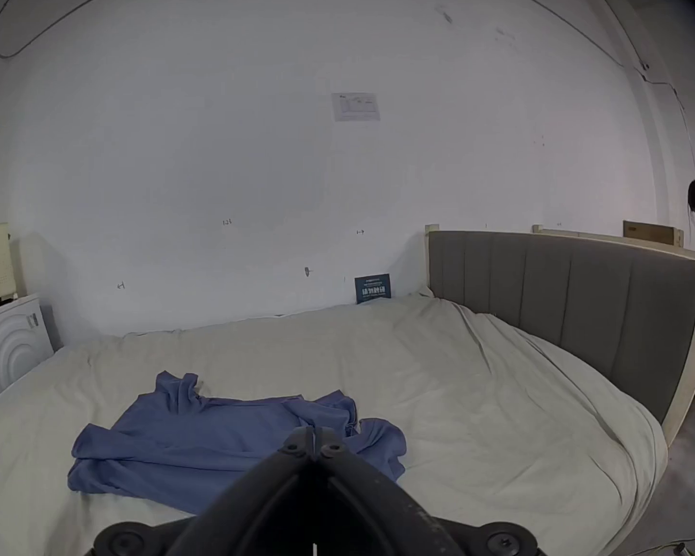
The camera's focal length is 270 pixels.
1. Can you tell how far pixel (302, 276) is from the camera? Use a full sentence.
In this image, the depth of pixel (302, 276) is roughly 1.260 meters.
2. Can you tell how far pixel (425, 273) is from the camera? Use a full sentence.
In this image, the depth of pixel (425, 273) is roughly 1.339 meters.
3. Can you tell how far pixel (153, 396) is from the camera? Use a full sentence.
In this image, the depth of pixel (153, 396) is roughly 0.496 meters.
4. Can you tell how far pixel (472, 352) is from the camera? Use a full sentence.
In this image, the depth of pixel (472, 352) is roughly 0.642 meters.
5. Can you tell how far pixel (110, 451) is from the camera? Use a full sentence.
In this image, the depth of pixel (110, 451) is roughly 0.307 meters.
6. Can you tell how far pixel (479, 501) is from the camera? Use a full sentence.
In this image, the depth of pixel (479, 501) is roughly 0.252 meters.
